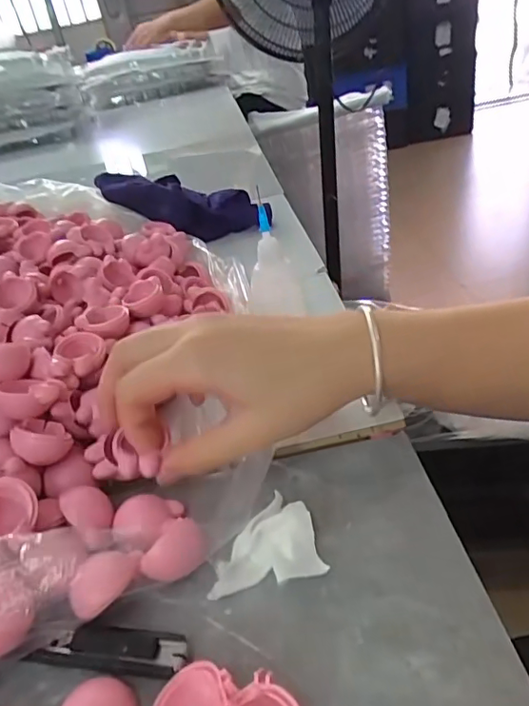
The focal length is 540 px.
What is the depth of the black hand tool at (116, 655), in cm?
21.3
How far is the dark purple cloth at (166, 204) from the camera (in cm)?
54.6
